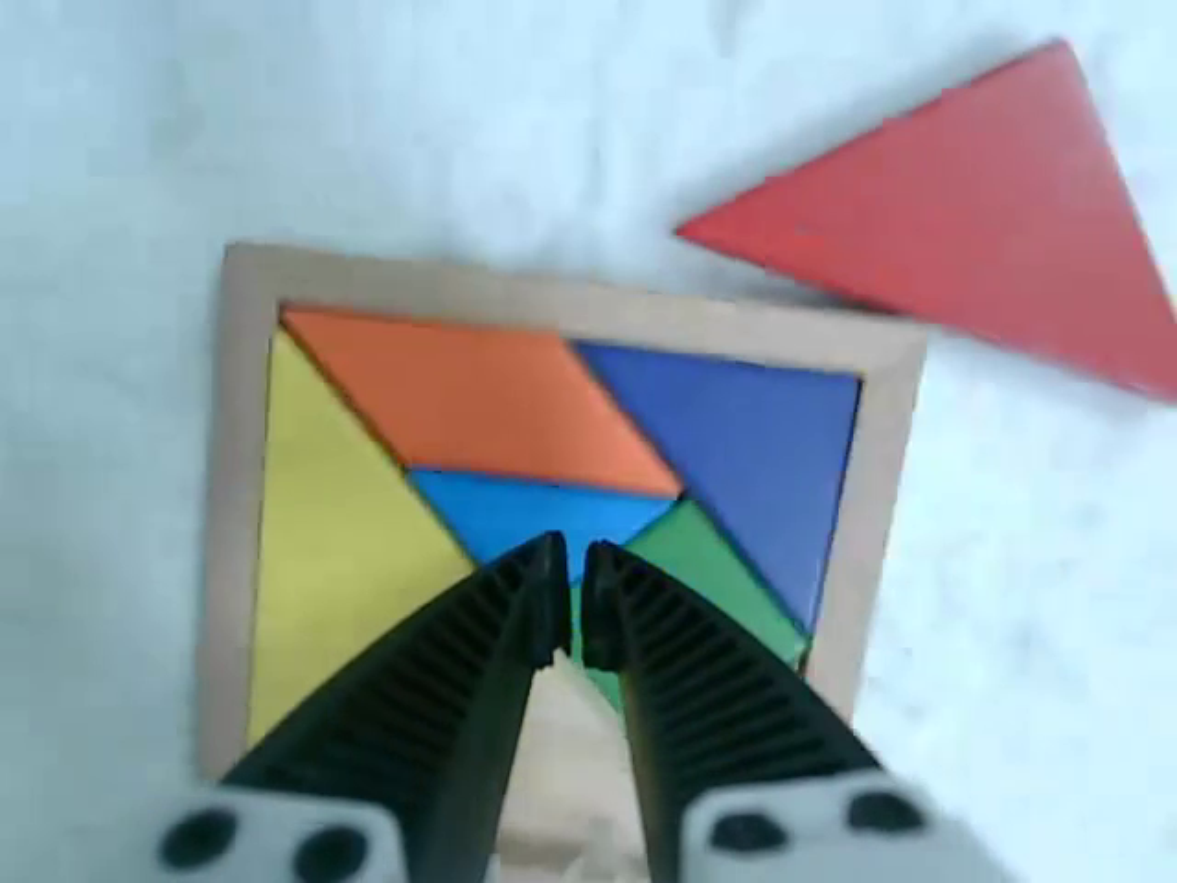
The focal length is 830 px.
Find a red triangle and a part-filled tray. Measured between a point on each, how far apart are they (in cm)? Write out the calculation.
Red triangle: at (957, 221), depth ≈ 14.3 cm
Part-filled tray: at (236, 552), depth ≈ 15.7 cm
Offset in the image plane ≈ 14.3 cm
Depth offset = 15.7 - 14.3 = 1.4 cm
Distance = sqrt(offset in the image plane^2 + depth offset^2) = sqrt(14.3^2 + 1.4^2) = 14.4 cm
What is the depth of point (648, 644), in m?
0.107
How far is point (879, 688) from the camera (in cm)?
16.4
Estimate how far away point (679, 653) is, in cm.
10.5
